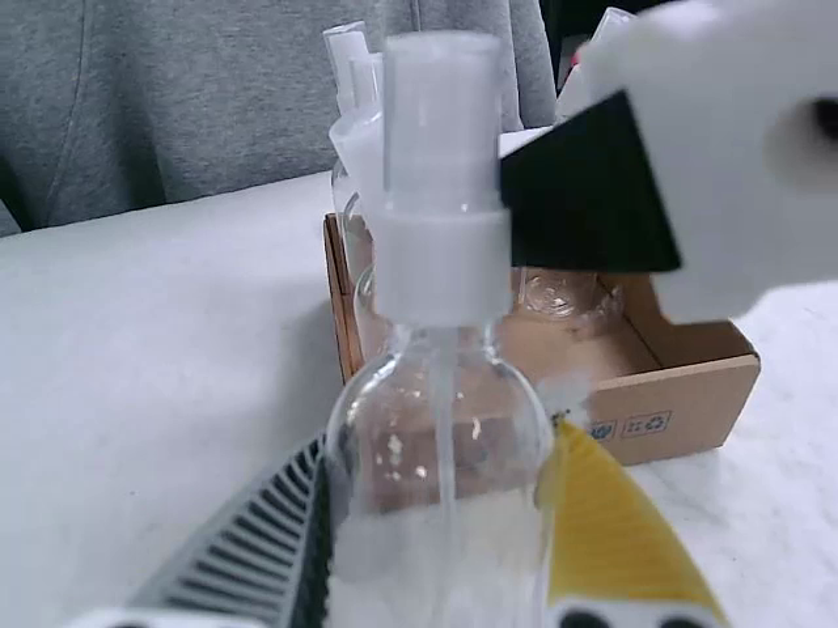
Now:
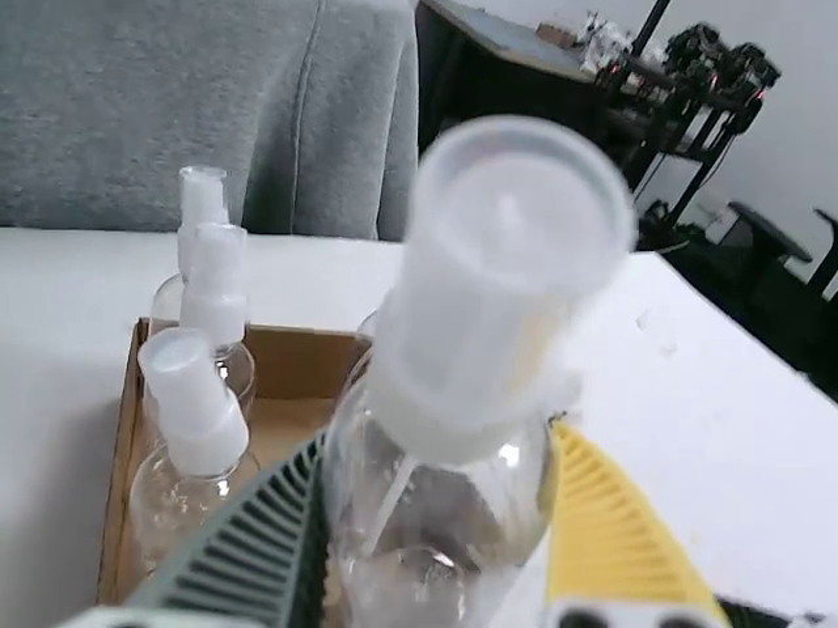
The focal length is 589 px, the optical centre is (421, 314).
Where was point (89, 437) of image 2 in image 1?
[311, 332]
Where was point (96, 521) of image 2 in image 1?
[333, 391]
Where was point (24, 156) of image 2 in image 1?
[201, 132]
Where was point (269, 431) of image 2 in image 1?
hidden
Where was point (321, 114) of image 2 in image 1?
[439, 7]
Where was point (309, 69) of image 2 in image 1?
out of view
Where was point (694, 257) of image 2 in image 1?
out of view
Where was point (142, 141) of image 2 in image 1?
[289, 88]
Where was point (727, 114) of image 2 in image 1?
out of view
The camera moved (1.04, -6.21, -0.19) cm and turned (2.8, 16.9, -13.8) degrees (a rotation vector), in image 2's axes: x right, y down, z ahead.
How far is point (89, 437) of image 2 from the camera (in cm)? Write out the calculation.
Match in image 1: (311, 332)
Lens distortion: small
With the camera's turn undone = (311, 332) rotated by (-2.8, -16.9, 13.8) degrees = (111, 312)
Shift in y = 312 - 437 = -125 px
Pixels from centre = 312 - 314 = -2 px
Depth = (focal length * move down - pixels from centre * move ahead) / shift = (589 * (-6.21) - (-2) * (-0.19)) / (-125) = (-3657.69 - 0.38) / (-125) = -3658.07 / (-125) = 29.3 cm
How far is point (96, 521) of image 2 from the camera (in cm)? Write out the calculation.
Match in image 1: (333, 391)
Lens distortion: small
With the camera's turn undone = (333, 391) rotated by (-2.8, -16.9, 13.8) degrees = (120, 381)
Shift in y = 381 - 521 = -140 px
Pixels from centre = 381 - 314 = 67 px
Depth = (focal length * move down - pixels from centre * move ahead) / shift = (589 * (-6.21) - 67 * (-0.19)) / (-140) = (-3657.69 - (-12.73)) / (-140) = -3644.96 / (-140) = 26.0 cm
